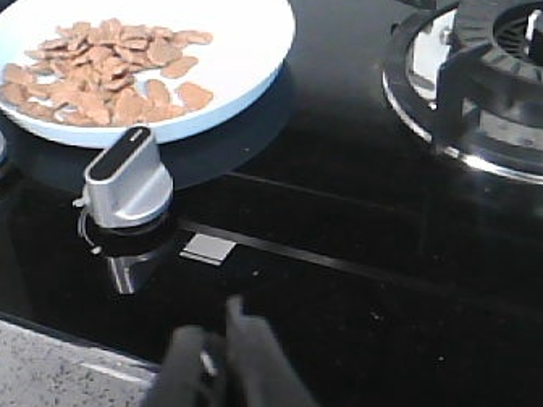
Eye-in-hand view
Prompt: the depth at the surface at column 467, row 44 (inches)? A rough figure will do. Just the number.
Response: 16

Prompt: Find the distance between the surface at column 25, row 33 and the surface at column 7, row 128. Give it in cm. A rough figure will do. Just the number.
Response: 8

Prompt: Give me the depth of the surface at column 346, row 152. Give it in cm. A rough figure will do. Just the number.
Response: 40

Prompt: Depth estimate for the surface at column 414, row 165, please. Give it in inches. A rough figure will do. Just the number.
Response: 16

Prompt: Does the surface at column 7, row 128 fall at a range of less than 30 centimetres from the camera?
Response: No

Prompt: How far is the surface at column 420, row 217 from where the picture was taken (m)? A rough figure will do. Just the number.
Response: 0.37

